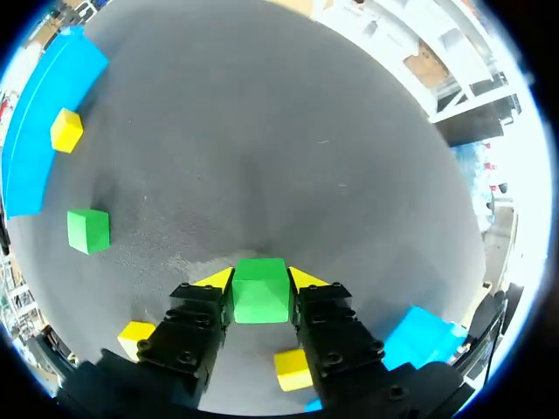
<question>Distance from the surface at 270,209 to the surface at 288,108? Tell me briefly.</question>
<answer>approx 7.1 cm</answer>
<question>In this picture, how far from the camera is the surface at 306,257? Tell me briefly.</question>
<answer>Somewhere near 12.2 cm.</answer>
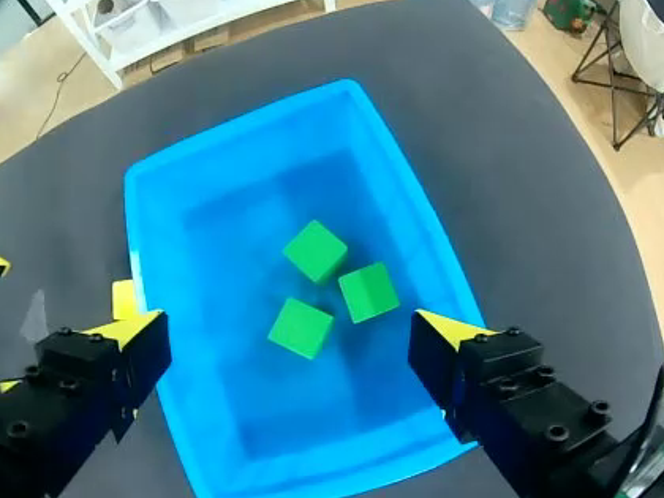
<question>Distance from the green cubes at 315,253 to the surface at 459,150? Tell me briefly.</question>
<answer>approx 15.0 cm</answer>
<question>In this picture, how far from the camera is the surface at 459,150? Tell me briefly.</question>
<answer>Somewhere near 25.5 cm.</answer>
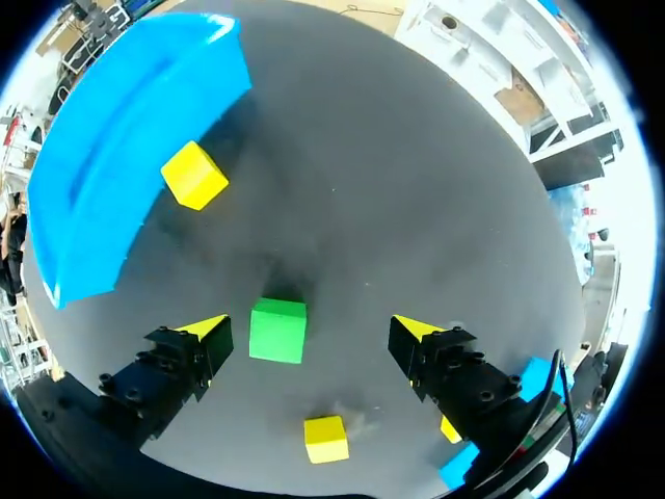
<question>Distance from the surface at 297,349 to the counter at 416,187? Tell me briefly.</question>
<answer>approx 13.1 cm</answer>
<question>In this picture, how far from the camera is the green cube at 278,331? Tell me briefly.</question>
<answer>Somewhere near 10.7 cm.</answer>
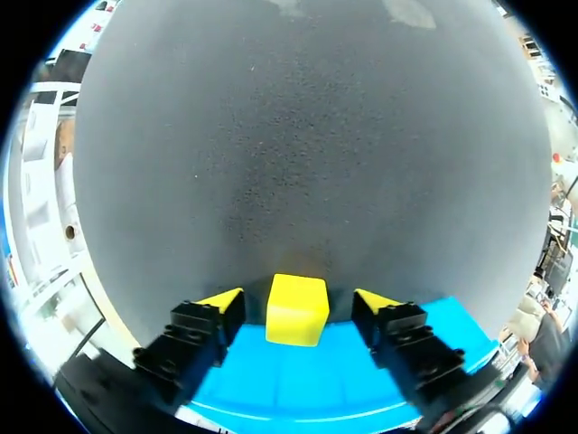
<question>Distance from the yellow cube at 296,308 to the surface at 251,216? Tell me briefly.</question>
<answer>approx 5.3 cm</answer>
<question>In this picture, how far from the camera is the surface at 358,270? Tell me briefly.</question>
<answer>Somewhere near 10.7 cm.</answer>
